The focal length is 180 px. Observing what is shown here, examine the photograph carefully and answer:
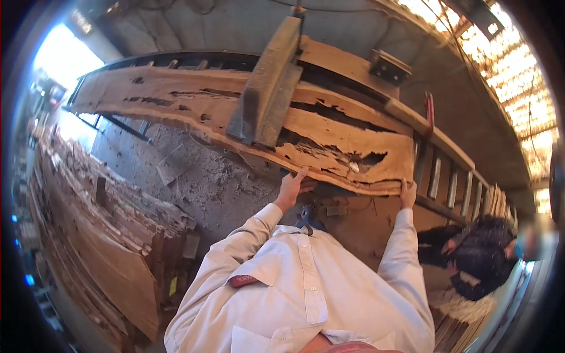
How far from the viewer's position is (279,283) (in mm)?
257

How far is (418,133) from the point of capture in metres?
0.69

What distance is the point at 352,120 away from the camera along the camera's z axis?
646 mm

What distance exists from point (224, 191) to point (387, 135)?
1.33m

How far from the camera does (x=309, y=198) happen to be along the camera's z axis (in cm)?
154.8

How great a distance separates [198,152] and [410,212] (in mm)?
1622

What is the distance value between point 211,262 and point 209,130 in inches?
18.00

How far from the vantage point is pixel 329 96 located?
64.9 centimetres

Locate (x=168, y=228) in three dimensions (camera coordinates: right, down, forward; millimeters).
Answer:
(-840, 303, 1042)

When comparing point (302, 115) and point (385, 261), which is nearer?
point (385, 261)

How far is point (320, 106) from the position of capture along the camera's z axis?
0.64 m

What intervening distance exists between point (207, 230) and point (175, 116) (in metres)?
1.18

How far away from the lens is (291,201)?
1.872 feet

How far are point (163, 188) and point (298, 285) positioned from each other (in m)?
1.77

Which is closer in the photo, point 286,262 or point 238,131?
point 286,262

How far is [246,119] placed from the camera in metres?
0.51

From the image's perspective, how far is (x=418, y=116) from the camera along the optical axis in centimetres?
61.4

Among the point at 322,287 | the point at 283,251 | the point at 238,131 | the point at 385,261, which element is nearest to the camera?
the point at 322,287

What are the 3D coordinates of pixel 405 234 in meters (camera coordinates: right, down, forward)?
(0.367, 0.154, 0.461)

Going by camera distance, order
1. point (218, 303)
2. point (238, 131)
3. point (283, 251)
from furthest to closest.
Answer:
point (238, 131)
point (283, 251)
point (218, 303)

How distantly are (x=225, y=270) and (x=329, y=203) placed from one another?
131.2 centimetres

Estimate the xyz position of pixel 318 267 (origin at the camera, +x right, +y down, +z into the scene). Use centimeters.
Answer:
(6.1, 16.4, 33.2)
